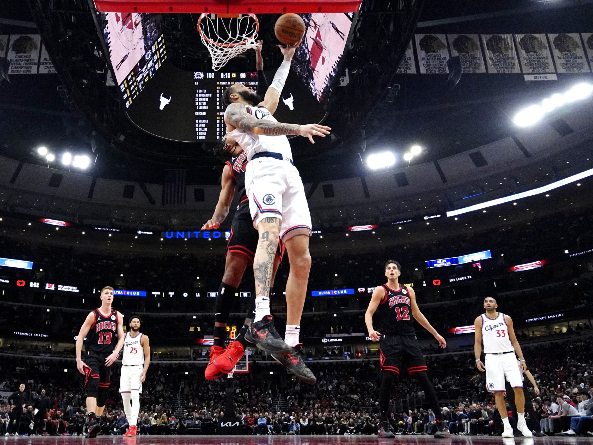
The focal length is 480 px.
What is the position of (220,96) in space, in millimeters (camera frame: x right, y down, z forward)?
(-2493, -4159, 15667)

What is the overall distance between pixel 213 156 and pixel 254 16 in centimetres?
1139

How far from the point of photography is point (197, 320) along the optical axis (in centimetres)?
3399

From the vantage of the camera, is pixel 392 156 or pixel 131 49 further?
pixel 392 156

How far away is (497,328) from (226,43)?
710 cm

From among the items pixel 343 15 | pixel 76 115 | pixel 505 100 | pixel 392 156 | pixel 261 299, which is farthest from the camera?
pixel 392 156

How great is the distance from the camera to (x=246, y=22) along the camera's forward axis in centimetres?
1260

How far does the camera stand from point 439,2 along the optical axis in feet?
56.8

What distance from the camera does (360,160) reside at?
27.2 m

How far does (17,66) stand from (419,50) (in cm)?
1403

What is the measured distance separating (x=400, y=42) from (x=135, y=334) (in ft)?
35.6

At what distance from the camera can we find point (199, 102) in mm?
15420

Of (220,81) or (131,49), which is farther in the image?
(220,81)

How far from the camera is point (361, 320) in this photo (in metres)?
33.8

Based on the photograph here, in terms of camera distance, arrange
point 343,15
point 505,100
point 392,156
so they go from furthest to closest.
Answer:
1. point 392,156
2. point 505,100
3. point 343,15

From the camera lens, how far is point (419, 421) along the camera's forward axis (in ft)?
59.9

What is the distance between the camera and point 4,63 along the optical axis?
52.0 feet

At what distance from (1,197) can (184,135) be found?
2027cm

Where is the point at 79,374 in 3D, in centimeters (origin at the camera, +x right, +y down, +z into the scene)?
(-1406, 981, 3053)

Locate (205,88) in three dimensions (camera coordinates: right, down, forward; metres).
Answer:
(-2.99, -4.39, 15.58)

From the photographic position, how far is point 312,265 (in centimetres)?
3824

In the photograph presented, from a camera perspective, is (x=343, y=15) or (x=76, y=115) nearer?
(x=343, y=15)

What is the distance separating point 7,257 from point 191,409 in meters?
15.0
